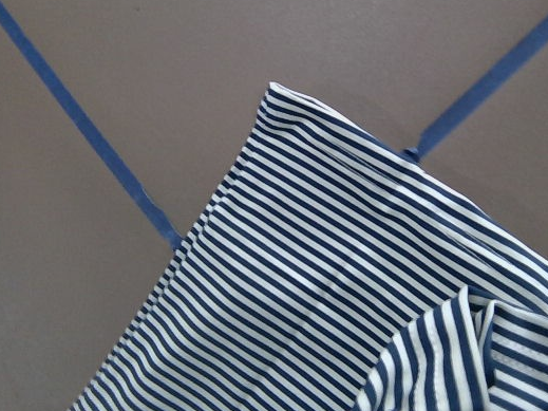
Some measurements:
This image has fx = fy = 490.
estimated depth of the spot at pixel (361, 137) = 24.3 cm
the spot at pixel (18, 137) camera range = 33.2 cm
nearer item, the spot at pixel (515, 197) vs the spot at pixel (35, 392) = the spot at pixel (515, 197)
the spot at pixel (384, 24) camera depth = 25.8 cm
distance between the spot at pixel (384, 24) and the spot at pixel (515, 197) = 11.2 cm
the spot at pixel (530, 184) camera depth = 22.3 cm
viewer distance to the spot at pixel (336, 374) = 23.4 cm
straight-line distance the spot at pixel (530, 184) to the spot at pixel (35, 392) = 30.2 cm
